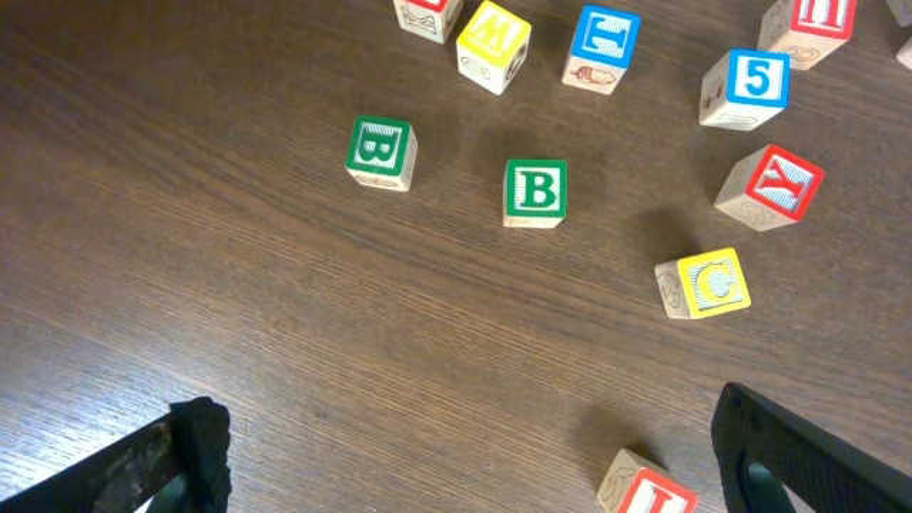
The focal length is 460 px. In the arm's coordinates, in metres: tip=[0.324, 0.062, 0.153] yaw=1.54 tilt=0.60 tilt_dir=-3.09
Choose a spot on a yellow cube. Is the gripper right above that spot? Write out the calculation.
Yellow cube: at (701, 280)
Spot straight below the gripper: (471, 360)
Offset right in the image ≈ 0.113 m
Offset up in the image ≈ 0.042 m
Image right, in the arm's axes = (cos(yaw), sin(yaw)) = (cos(1.54), sin(1.54)) = (0.031, 1.000)
Image up, in the arm's axes = (-sin(yaw), cos(yaw)) = (-1.000, 0.031)
Move = offset right × image right + offset up × image up = 0.113 × (0.031, 1.000) + 0.042 × (-1.000, 0.031) = (-0.038, 0.114) m
New position = tip + move = (0.324, 0.062) + (-0.038, 0.114) = (0.286, 0.176) m
Length of the move = √((-0.038)² + 0.114²) = 0.120 m
Lined up (within 0.02 m)? 0.120 ≥ 0.02, so no
